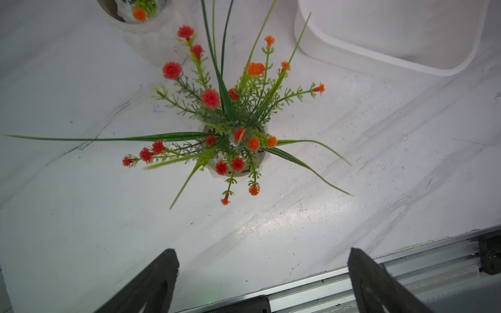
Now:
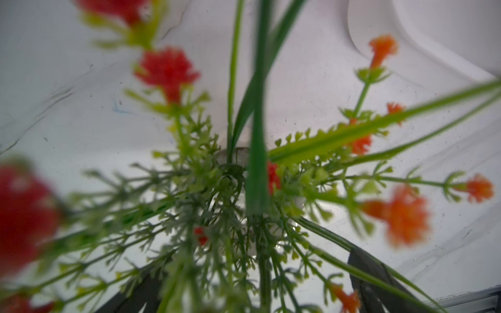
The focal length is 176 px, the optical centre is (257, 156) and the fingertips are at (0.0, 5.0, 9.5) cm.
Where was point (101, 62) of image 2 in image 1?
[147, 82]
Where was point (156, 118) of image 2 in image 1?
[179, 113]
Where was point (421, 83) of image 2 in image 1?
[357, 70]
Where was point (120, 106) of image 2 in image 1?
[158, 108]
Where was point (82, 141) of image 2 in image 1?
[135, 132]
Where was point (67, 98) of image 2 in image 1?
[127, 106]
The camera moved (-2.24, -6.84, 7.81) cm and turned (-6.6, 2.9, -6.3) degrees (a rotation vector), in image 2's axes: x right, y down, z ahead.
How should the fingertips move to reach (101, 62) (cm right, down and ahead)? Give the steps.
Match in image 1: (147, 82)
Lens distortion: small
Without the rotation = (147, 82) rotated by (6.6, -2.9, 6.3) degrees = (138, 40)
Disparity in x = 138 − 101 = 37 px
Pixels from centre = 138 − 257 = -119 px
Depth = (focal length × move right − pixels from centre × move ahead) ÷ disparity = (176 × (-2.24) − (-119) × 7.81) ÷ 37 = (-394.24 − (-929.39)) ÷ 37 = 535.15 ÷ 37 = 14.5 cm
Right of the camera ≈ -13.0 cm
Down from the camera ≈ -7.3 cm
From the fingertips = (right, down, depth) − fingertips = (-13.0, -7.3, 14.5) − (0.0, 5.0, 9.5) = (-13.0, -12.3, 5.0) cm
Would the fingertips close on that exact spot? no
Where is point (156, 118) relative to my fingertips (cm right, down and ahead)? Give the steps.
Match in image 1: (179, 113)
Lens distortion: small
Without the rotation = (179, 113) rotated by (6.6, -2.9, 6.3) degrees = (171, 80)
Disparity in y = 80 − 118 = -38 px
Pixels from centre = 80 − 156 = -76 px
Depth = (focal length × move down − pixels from centre × move ahead) ÷ disparity = (176 × (-6.84) − (-76) × 7.81) ÷ (-38) = (-1203.84 − (-593.56)) ÷ (-38) = -610.28 ÷ (-38) = 16.1 cm
Right of the camera ≈ -9.3 cm
Down from the camera ≈ -3.2 cm
From the fingertips = (right, down, depth) − fingertips = (-9.3, -3.2, 16.1) − (0.0, 5.0, 9.5) = (-9.3, -8.2, 6.6) cm
Would the fingertips close on that exact spot? no
